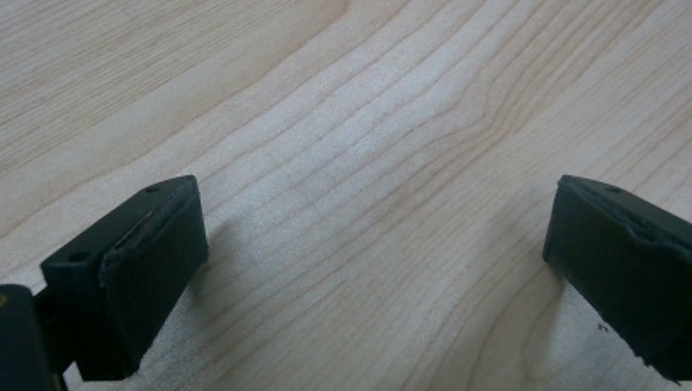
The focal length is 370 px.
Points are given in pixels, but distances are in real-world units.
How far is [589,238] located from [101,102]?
0.139 metres

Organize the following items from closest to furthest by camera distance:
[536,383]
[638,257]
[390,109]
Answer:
[638,257] < [536,383] < [390,109]

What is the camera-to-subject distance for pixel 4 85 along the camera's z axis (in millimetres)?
118

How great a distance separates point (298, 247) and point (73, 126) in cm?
8.0

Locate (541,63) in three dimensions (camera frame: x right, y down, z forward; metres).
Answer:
(0.066, -0.044, 0.123)

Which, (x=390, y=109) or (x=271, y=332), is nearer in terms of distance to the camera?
(x=271, y=332)

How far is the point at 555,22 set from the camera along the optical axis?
0.427 feet

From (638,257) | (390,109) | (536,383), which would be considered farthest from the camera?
(390,109)

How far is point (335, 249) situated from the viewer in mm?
99

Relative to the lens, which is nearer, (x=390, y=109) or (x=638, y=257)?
(x=638, y=257)

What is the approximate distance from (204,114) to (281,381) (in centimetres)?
8.0

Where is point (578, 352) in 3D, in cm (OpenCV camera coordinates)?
(5.7, 3.8, 8.9)

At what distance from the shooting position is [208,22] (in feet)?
0.425

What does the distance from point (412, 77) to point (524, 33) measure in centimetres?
4.5

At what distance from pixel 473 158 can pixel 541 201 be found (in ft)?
0.073

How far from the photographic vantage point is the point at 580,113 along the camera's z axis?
116 mm

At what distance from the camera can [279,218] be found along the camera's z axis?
10.2cm

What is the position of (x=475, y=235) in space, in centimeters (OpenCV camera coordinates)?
(3.5, 1.1, 10.0)

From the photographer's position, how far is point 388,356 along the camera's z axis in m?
0.089

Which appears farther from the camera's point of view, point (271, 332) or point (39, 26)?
point (39, 26)

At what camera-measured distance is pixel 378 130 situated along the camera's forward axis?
113 mm

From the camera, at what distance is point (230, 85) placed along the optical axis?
0.119 meters

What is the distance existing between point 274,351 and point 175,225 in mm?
39
